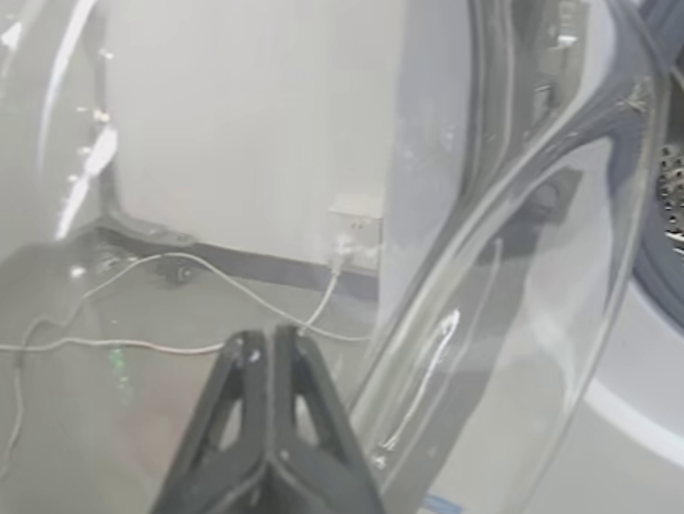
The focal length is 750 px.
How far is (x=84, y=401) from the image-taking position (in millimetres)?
199

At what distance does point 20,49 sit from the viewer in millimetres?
166

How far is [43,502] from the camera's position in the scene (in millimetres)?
196

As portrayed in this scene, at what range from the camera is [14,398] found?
18.4 cm

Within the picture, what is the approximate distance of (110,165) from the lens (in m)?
0.191
